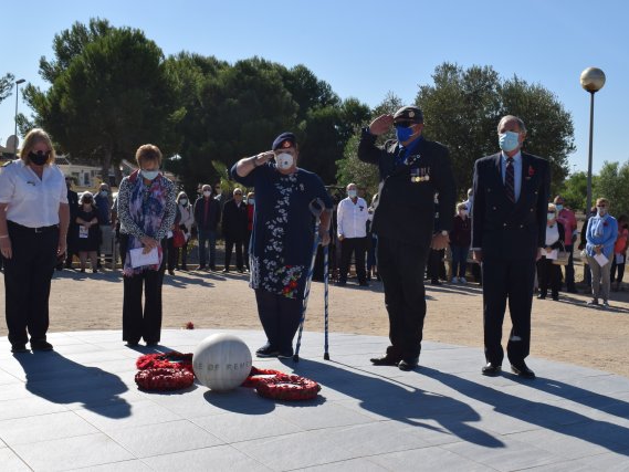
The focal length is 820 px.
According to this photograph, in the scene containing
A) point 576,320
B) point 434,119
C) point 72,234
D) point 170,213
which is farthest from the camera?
point 434,119

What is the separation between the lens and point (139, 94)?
1630 inches

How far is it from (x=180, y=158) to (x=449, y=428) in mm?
43305

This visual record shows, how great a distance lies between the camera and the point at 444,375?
666 cm

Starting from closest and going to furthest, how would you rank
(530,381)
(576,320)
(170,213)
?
(530,381) < (170,213) < (576,320)

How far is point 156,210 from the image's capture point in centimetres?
766

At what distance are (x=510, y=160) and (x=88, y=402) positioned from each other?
12.4 feet

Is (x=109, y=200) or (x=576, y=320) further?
(x=109, y=200)

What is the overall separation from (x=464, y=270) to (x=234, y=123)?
2954 centimetres

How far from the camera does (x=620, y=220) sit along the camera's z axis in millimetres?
20503

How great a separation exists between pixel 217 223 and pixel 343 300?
6.35m

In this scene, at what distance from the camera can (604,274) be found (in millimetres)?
15729

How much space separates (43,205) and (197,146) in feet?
133

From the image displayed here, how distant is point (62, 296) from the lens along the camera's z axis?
13.4 m

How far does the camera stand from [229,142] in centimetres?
4704

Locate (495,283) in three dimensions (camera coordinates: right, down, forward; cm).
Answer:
(148, 39, 666)

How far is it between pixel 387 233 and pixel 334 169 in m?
46.8

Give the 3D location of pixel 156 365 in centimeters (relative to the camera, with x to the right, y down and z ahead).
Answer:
(-122, 100, 627)

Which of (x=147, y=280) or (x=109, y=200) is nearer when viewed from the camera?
(x=147, y=280)

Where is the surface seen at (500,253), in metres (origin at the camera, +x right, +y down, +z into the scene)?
(1.50, 0.14, 6.61)

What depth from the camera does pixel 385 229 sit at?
6770mm

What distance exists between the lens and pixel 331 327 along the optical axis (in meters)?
10.6

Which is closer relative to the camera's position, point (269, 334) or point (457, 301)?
point (269, 334)
